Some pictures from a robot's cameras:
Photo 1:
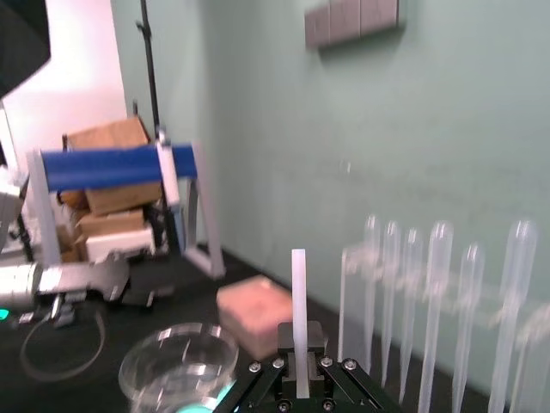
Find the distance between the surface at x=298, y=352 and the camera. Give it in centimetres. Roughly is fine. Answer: 15 centimeters
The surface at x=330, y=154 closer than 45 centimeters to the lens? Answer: no
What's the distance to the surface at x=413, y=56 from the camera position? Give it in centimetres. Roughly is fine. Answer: 66 centimeters
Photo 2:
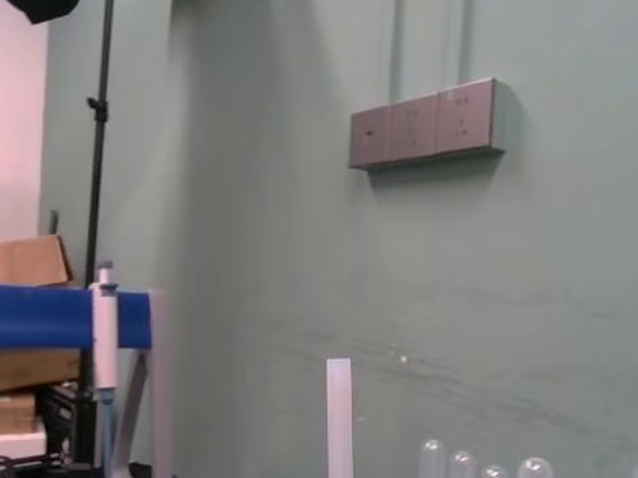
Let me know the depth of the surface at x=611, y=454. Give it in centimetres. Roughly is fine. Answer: 64 centimeters
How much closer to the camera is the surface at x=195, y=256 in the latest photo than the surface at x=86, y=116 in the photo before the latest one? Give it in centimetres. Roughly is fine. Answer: 93 centimeters
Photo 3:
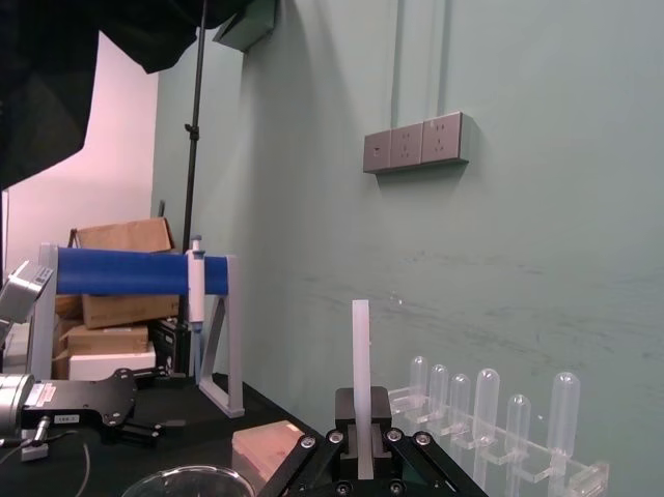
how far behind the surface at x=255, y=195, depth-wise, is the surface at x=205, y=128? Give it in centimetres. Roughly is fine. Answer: 40 centimeters
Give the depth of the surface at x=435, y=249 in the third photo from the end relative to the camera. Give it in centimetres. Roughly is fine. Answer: 24 centimeters
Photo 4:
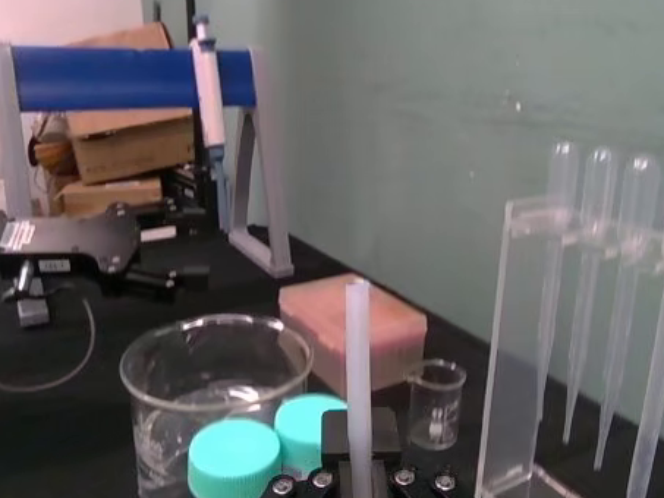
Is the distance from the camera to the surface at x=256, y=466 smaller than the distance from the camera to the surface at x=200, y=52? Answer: yes
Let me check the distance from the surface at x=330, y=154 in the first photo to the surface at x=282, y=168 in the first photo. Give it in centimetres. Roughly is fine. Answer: 22 centimeters
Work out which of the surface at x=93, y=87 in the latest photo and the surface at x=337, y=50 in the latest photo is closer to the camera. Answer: the surface at x=93, y=87 in the latest photo
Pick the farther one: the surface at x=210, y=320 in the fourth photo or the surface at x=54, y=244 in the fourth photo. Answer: the surface at x=54, y=244 in the fourth photo
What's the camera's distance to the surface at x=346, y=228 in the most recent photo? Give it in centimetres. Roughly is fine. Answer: 127 centimeters
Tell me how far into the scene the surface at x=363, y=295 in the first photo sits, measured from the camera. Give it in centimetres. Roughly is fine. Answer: 33 centimeters
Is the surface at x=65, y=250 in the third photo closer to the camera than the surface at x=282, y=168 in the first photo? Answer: yes
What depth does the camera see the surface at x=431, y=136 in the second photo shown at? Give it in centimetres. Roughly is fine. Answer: 84 centimeters
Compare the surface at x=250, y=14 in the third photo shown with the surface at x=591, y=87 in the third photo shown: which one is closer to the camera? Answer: the surface at x=591, y=87 in the third photo shown
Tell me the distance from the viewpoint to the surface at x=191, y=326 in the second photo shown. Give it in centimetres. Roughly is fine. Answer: 141 centimeters
